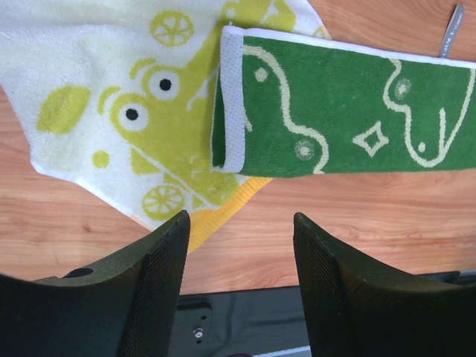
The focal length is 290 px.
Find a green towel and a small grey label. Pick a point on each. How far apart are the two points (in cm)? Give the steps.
Green towel: at (306, 105), depth ~ 25.8 cm
Small grey label: at (458, 15), depth ~ 28.1 cm
Offset in the image plane ~ 18.1 cm
Depth offset = 28.1 - 25.8 = 2.3 cm
Straight-line distance = sqrt(offset in the image plane**2 + depth offset**2) = sqrt(18.1**2 + 2.3**2) = 18.2 cm
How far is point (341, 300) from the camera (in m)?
0.08
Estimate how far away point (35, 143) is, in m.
0.20
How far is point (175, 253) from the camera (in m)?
0.12
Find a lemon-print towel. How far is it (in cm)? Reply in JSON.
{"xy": [108, 81], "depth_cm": 21.3}
